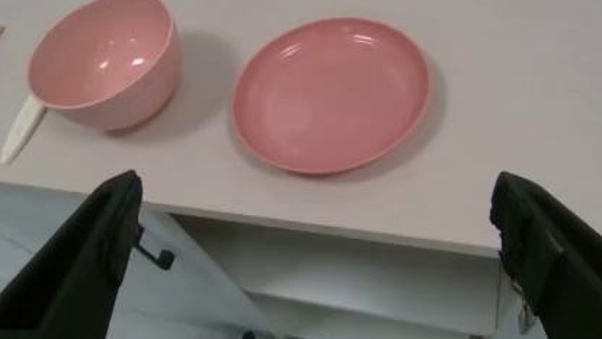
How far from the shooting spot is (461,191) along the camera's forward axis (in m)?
0.362

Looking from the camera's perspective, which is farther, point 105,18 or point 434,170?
point 105,18

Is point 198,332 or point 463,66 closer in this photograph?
point 463,66

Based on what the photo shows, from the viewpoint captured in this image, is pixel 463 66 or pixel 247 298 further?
pixel 247 298

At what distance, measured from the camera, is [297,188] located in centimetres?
39.6

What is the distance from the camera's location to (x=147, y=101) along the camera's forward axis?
42.4cm

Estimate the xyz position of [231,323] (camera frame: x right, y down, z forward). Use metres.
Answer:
(-0.156, 0.346, 1.039)

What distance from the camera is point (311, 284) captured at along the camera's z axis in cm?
72.4

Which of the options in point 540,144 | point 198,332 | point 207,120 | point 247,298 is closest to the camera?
point 540,144

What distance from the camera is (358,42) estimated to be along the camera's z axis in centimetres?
45.2

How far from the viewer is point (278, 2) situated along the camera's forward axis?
52.6 cm

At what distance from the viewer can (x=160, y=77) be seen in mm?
421

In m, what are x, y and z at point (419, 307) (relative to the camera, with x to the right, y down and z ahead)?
(0.168, 0.198, 0.671)

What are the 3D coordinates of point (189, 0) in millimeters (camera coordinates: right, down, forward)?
(-131, -196, 563)

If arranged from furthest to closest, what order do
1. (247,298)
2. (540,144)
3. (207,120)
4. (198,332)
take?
(198,332)
(247,298)
(207,120)
(540,144)

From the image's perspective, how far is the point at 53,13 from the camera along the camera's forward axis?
618 mm

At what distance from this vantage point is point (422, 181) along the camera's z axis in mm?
373

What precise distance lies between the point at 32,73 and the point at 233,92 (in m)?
0.193

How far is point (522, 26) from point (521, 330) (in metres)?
0.277

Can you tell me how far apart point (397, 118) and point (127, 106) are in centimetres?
23.2

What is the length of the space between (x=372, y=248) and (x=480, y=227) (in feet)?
1.291

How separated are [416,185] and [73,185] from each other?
32.1cm

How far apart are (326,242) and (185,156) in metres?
0.367
